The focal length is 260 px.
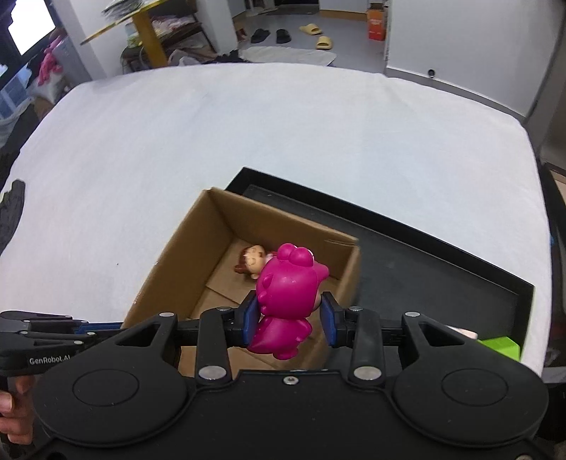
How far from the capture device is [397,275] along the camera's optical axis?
283mm

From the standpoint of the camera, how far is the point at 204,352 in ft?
0.216

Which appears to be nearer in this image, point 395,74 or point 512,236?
point 512,236

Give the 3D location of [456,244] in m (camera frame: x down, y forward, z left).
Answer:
(0.013, 0.294, -0.215)

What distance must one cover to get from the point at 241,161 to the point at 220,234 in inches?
6.59

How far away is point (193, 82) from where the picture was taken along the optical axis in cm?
58.7

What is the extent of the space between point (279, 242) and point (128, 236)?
0.856ft

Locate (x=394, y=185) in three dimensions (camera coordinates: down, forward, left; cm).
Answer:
(-7.1, 35.0, -14.8)

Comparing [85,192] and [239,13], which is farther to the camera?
[239,13]

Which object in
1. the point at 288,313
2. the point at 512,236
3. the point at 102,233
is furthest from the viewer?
the point at 102,233

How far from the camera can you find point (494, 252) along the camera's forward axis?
279 millimetres

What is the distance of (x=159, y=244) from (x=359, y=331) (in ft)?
1.113

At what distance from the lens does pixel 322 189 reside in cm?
36.4

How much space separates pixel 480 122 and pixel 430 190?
25.2 centimetres

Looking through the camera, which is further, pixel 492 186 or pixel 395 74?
pixel 395 74

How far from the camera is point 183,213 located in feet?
1.203

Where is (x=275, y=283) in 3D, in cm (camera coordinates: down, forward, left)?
(2.3, 12.1, 0.7)

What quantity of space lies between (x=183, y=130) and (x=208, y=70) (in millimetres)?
280

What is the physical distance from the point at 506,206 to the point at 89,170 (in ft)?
2.735

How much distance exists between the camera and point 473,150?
1.193ft

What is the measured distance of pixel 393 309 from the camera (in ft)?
0.875

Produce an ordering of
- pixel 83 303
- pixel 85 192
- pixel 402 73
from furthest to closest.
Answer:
pixel 402 73, pixel 85 192, pixel 83 303

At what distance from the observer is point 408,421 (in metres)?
0.039
